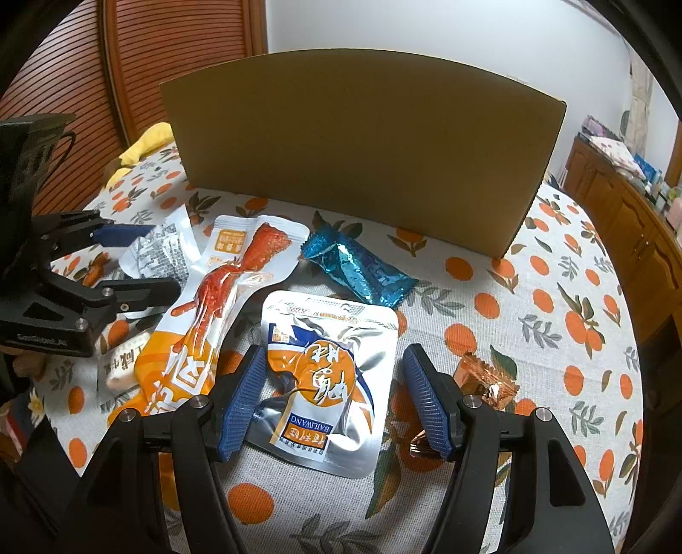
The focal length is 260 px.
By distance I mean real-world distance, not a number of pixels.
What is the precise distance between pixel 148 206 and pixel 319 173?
199mm

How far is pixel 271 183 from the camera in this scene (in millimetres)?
200

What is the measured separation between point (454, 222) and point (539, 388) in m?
0.12

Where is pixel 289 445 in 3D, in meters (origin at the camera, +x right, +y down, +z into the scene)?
(-0.018, 0.067, 0.092)

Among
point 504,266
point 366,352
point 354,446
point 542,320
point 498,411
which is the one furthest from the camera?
point 504,266

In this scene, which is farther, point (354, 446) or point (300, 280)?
point (300, 280)

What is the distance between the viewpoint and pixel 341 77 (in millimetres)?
114

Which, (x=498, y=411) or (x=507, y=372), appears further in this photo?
(x=507, y=372)

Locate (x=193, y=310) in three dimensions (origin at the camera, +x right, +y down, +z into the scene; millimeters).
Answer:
(-76, 16, 128)

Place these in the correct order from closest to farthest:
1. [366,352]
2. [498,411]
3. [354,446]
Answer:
[498,411] < [354,446] < [366,352]

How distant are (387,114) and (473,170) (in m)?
0.06

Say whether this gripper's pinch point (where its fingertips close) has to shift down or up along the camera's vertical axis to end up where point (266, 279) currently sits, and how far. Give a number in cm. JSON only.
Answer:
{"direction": "up", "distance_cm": 3.8}

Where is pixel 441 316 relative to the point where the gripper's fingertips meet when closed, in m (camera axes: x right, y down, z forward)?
(0.059, -0.017, 0.010)

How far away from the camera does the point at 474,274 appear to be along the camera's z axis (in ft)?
0.52

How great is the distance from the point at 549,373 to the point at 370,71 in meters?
0.20

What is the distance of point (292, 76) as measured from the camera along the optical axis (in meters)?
0.12

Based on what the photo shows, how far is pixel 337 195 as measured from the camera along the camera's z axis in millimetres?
186

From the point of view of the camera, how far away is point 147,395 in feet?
0.32

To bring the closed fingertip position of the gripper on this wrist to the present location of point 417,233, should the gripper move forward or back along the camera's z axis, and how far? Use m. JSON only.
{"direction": "forward", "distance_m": 0.054}

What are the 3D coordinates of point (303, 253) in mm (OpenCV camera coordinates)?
(-17, -16, 146)

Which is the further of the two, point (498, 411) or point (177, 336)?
point (177, 336)

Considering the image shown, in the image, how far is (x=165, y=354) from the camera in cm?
11.0

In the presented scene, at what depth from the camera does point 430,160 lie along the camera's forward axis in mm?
136

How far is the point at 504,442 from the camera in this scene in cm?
5.9

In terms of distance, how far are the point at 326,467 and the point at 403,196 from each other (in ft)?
0.53

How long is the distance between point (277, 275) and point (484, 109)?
0.14 metres

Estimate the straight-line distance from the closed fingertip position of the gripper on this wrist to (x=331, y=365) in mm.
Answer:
22
